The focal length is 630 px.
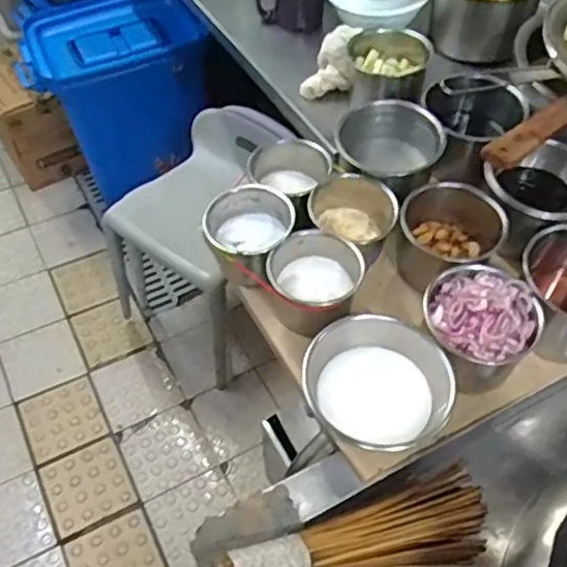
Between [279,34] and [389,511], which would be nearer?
[389,511]

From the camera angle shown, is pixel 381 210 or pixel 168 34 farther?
pixel 168 34

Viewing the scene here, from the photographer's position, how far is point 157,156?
1906 millimetres

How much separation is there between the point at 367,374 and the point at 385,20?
0.71 metres

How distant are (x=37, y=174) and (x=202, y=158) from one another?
2.626ft

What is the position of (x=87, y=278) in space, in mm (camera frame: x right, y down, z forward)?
(-567, -13, 1820)

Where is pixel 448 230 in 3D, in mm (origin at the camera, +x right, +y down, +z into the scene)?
(234, -75, 896)

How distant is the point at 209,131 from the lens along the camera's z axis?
1.44m

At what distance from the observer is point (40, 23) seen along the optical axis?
5.178 feet

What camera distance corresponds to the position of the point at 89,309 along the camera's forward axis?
176.8cm

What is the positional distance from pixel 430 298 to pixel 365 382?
13.2 cm

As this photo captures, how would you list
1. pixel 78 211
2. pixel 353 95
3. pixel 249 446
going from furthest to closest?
pixel 78 211
pixel 249 446
pixel 353 95

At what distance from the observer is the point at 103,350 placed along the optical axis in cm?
167.6

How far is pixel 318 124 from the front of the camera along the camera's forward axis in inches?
43.54

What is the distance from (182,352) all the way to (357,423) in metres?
0.98

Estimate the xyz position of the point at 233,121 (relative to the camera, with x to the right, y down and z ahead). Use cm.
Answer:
(-11.3, -36.5, 142.6)

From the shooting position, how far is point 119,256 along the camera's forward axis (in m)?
1.61

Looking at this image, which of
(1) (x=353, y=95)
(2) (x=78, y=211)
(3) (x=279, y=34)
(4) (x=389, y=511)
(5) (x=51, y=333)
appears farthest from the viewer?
(2) (x=78, y=211)

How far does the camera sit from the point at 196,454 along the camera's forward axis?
1.52m

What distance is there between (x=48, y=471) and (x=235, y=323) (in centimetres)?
56.5

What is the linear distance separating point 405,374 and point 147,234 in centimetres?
95.6

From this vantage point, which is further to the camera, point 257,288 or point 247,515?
point 257,288

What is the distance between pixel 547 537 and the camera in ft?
2.18
